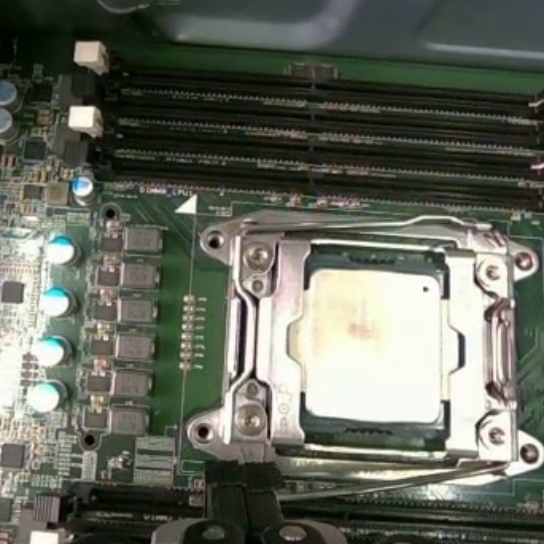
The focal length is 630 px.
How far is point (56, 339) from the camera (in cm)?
17.7
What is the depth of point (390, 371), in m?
0.177
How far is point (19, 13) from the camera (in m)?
0.192
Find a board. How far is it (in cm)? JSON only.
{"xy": [5, 247], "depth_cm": 18.8}
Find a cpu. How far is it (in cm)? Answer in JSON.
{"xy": [373, 345], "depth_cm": 17.8}
